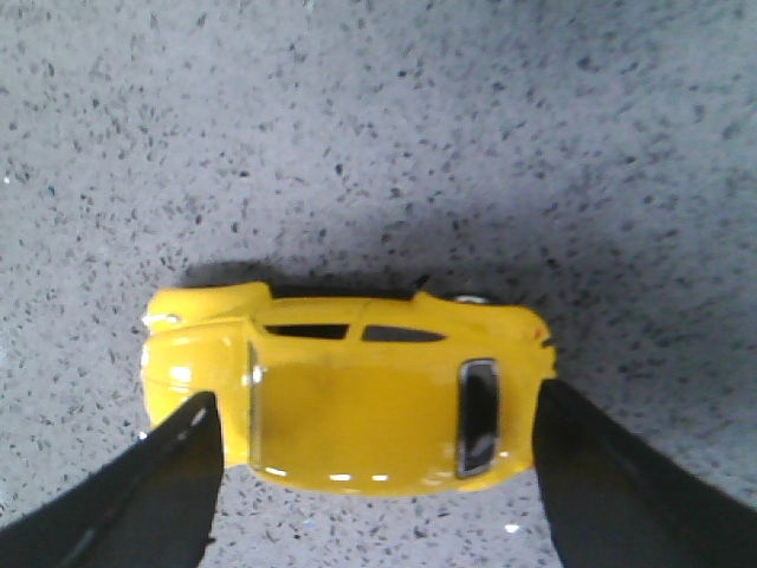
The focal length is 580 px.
- Check whether the end effector's approach axis comes within 0.7 inches of the beetle seen at (356, 397).
- yes
